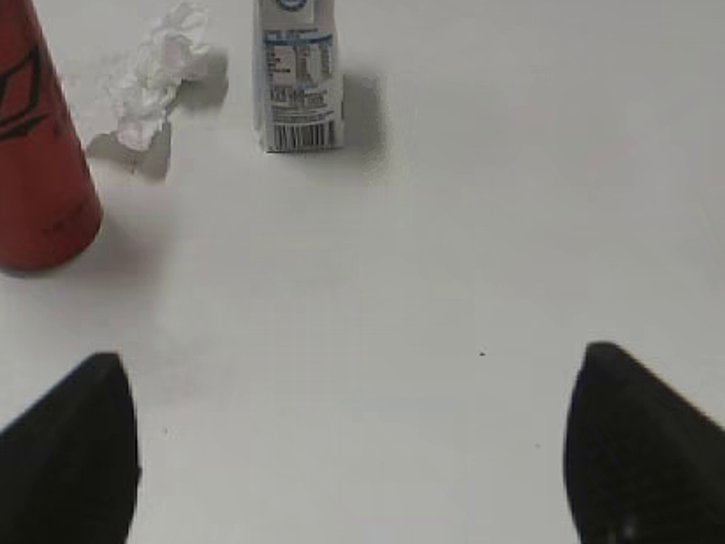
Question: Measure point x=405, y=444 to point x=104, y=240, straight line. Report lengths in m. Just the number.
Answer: 0.166

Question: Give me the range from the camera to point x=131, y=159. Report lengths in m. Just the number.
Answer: 0.423

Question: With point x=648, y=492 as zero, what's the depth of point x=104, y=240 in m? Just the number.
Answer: 0.297

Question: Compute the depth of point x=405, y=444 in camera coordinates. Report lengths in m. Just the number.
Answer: 0.338

